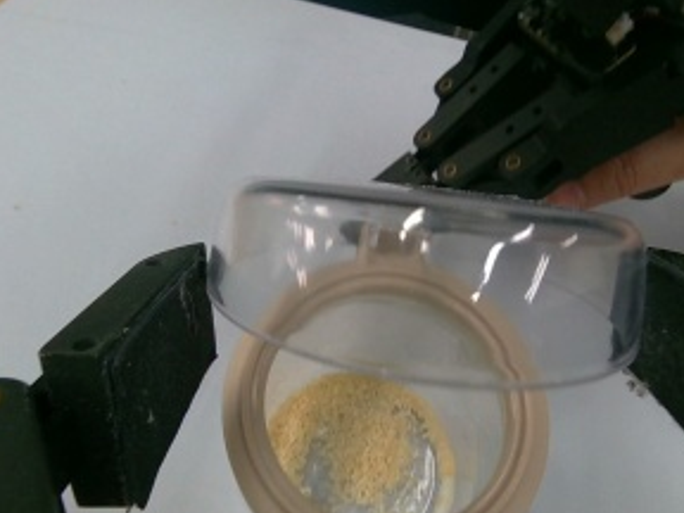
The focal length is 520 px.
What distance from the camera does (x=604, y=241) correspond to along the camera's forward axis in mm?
86

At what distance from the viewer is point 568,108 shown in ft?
0.522

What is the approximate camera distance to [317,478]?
19.8cm

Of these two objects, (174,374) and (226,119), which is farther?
(226,119)

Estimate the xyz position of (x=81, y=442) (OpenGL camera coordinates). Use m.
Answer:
(-0.035, -0.025, -0.070)

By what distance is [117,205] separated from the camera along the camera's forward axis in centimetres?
26.3

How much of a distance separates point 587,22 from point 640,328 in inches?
4.37

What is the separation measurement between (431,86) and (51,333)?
0.251 metres

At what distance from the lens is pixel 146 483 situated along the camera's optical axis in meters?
0.077

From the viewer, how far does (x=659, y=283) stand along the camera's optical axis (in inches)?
3.49

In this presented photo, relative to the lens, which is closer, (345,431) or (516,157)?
(516,157)

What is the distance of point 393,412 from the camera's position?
0.213 metres

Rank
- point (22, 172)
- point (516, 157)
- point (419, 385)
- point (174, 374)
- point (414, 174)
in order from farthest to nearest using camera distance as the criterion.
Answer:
point (22, 172), point (419, 385), point (414, 174), point (516, 157), point (174, 374)

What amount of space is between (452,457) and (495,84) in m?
0.145

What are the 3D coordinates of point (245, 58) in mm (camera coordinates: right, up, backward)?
(-60, 125, -330)

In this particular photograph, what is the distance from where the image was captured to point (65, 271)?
0.790ft

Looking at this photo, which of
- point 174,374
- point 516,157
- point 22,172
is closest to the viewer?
point 174,374

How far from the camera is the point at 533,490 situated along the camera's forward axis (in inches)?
4.57

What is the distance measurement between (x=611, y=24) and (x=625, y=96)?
2.2 cm

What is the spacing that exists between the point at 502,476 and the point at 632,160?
0.118 meters

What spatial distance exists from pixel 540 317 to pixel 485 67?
0.430ft

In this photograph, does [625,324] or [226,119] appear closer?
[625,324]

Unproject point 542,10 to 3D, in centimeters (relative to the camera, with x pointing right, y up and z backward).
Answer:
(7.0, 8.5, -17.6)
